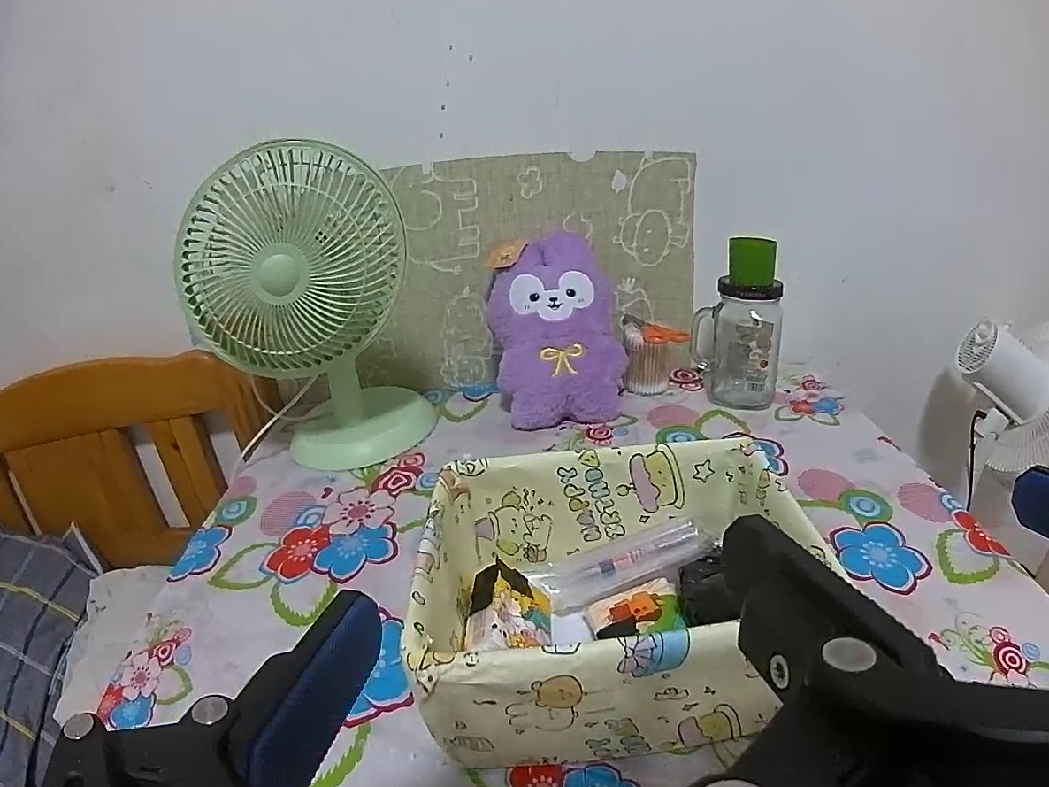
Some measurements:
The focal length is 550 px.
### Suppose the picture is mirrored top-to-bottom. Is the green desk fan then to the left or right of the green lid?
left

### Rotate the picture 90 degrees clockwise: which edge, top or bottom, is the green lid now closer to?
bottom

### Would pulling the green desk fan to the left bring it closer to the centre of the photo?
no

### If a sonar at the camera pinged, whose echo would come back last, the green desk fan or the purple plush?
the purple plush

